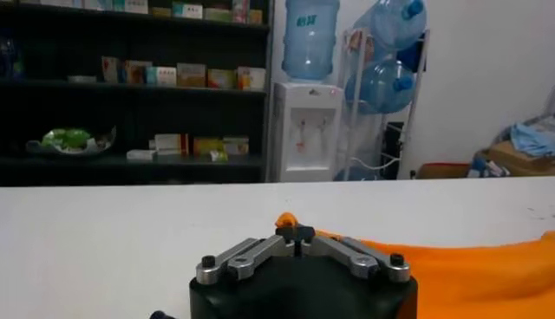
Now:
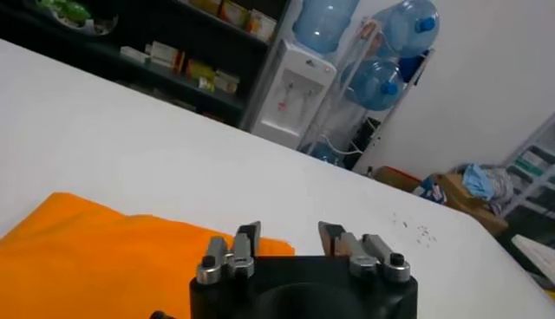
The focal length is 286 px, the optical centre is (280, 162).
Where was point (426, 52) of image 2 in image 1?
[422, 35]
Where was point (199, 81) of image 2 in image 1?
[211, 154]
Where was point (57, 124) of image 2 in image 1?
[78, 272]
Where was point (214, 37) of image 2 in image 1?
[210, 108]
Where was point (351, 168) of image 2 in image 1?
[393, 179]
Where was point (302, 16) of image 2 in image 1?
[287, 53]
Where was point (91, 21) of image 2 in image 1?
[92, 140]
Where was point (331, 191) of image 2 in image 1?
[446, 213]
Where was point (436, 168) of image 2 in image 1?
[478, 145]
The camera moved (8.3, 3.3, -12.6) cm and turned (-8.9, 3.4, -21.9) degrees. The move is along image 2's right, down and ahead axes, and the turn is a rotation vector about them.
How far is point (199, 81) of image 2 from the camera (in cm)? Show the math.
Same point in image 1: (211, 154)
Lens distortion: small
Without the rotation = (211, 154) rotated by (8.9, -3.4, 21.9) degrees = (208, 80)
Disparity in x = 208 - 199 = 9 px, too small to triangulate
Depth by eye ≈ 160.5 cm
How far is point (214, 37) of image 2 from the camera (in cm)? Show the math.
Same point in image 1: (210, 108)
Lens distortion: small
Without the rotation = (210, 108) rotated by (8.9, -3.4, 21.9) degrees = (224, 33)
Disparity in x = 224 - 214 = 10 px
Pixels from centre = 224 - 280 = -56 px
Depth = (focal length · move right - pixels from centre · move ahead) / disparity = (286 · 8.3 - (-56) · (-12.6)) / 10 = (2373.8 - 705.6) / 10 = 1668.2 / 10 = 166.8 cm
